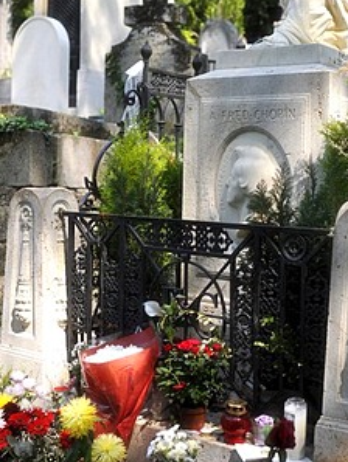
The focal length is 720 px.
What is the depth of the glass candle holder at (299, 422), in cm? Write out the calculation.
Edge pixels: (295, 397), (295, 460)
Actual span ~ 28.4 cm
Span in the image = 460 - 397 = 63 px
Distance from the camera = focal length * actual span / span in the image = 720 * 28.4 / 63 = 324.6 cm
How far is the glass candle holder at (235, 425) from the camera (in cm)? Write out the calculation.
Edge pixels: (232, 400), (238, 444)
Actual span ~ 21.1 cm
Span in the image = sqrt((238 - 232)**2 + (444 - 400)**2) = 44 px
Distance from the camera = focal length * actual span / span in the image = 720 * 21.1 / 44 = 345.3 cm
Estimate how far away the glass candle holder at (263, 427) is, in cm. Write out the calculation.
Edge pixels: (264, 414), (260, 445)
Actual span ~ 14.2 cm
Span in the image = sqrt((264 - 260)**2 + (445 - 414)**2) = 31 px
Distance from the camera = focal length * actual span / span in the image = 720 * 14.2 / 31 = 329.8 cm
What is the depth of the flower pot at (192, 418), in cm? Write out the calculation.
Edge pixels: (179, 419), (205, 419)
Actual span ~ 13.4 cm
Span in the image = 205 - 179 = 26 px
Distance from the camera = focal length * actual span / span in the image = 720 * 13.4 / 26 = 371.1 cm
